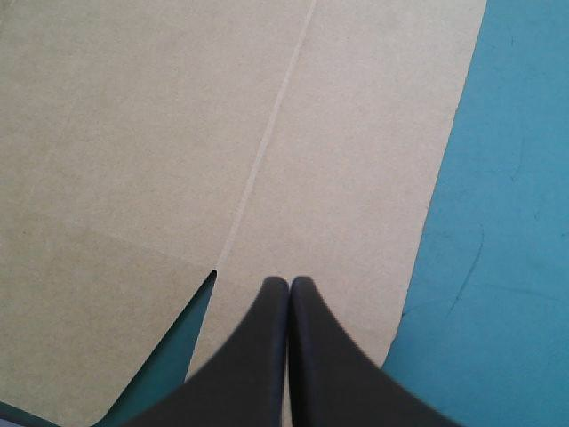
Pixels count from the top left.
Distance from camera to the spot at (x=526, y=405): does it exceed 4 inches? Write 1 for yes and 0 for no. 1
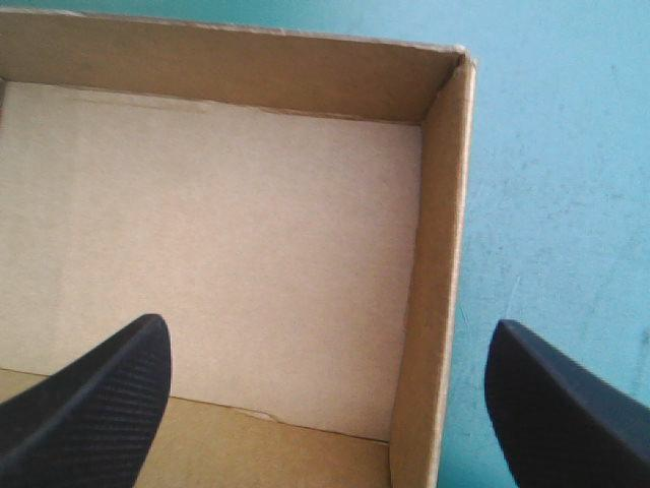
Distance from camera to the spot at (x=458, y=44): does it exceed 23 inches? Write 1 for yes and 0 for no. 0
